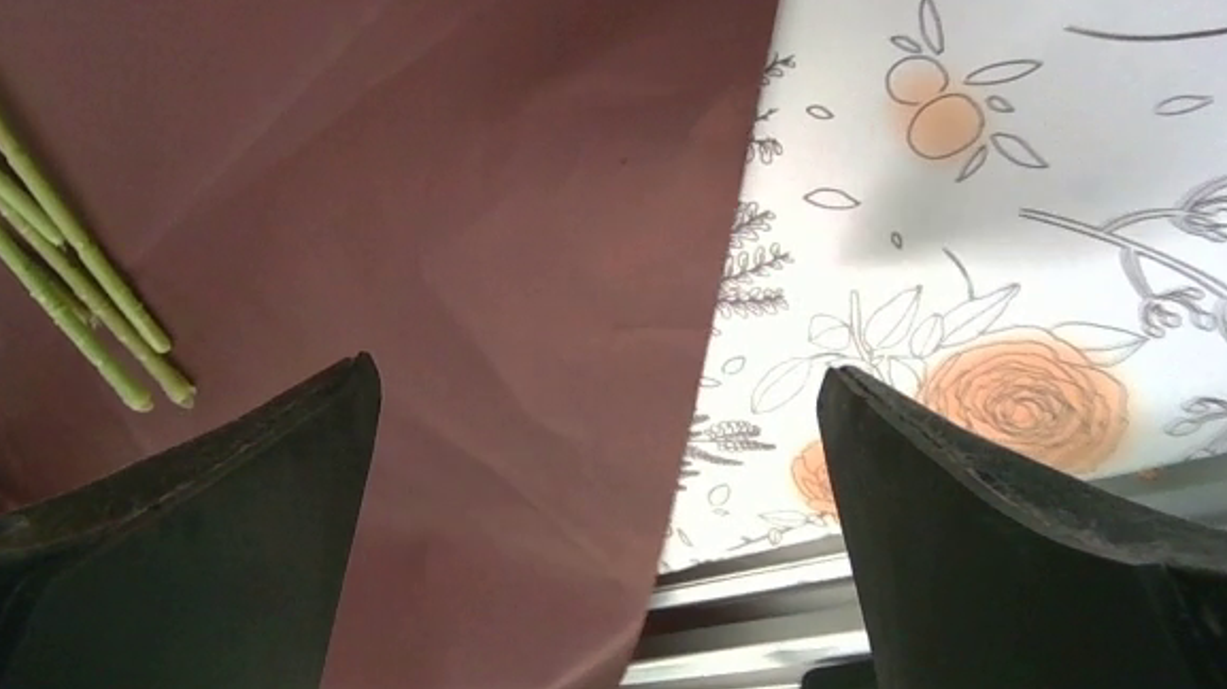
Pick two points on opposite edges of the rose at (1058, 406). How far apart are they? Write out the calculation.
True size ≈ 3.7 cm
Opposite edges: (955, 354), (1120, 437)
Apparent size = √((1120 - 955)² + (437 - 354)²) = 185 px
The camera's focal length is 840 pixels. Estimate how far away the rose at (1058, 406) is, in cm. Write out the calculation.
Distance = focal length × true size / apparent size = 840 × 3.7 / 185 = 16.8 cm
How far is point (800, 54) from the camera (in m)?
0.149
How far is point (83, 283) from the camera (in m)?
0.251
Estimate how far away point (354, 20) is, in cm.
17.5
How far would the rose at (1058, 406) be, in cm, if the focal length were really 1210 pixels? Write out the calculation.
Distance = focal length × true size / apparent size = 1210 × 3.7 / 185 = 24.2 cm
